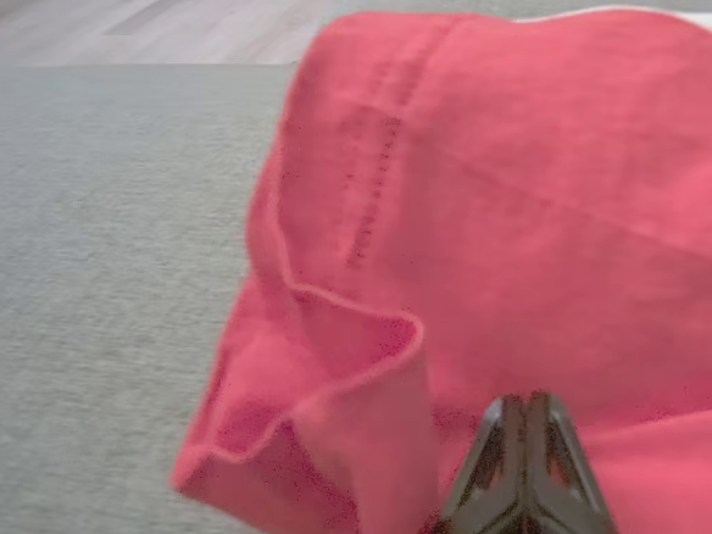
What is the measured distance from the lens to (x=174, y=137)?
25.8cm

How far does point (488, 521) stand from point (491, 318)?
0.039 meters

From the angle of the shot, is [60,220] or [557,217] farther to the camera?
[60,220]

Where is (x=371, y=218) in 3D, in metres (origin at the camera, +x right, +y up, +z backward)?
(0.003, 0.008, -0.111)

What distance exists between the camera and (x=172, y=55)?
5.081 feet

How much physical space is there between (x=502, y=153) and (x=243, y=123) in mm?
168

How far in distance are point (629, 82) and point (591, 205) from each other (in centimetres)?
3.0

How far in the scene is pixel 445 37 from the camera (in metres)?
0.124

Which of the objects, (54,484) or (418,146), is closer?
(418,146)

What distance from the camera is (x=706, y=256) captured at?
0.093 metres

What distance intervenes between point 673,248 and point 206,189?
0.516ft

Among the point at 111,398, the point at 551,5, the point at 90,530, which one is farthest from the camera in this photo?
the point at 551,5

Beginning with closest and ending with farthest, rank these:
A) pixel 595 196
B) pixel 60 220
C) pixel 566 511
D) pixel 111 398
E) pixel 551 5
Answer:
pixel 566 511, pixel 595 196, pixel 111 398, pixel 60 220, pixel 551 5

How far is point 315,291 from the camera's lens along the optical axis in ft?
0.329

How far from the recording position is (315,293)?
0.100 m

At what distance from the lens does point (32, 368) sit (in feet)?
0.530

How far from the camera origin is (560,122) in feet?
0.357

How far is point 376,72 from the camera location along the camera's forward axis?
0.120 metres

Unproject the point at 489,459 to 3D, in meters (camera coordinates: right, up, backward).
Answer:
(0.019, -0.028, -0.085)

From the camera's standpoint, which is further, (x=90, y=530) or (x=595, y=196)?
(x=90, y=530)

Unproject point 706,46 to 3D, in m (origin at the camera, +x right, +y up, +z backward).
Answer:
(0.071, 0.047, -0.118)

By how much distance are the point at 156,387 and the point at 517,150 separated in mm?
95

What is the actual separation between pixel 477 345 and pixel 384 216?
0.091 ft
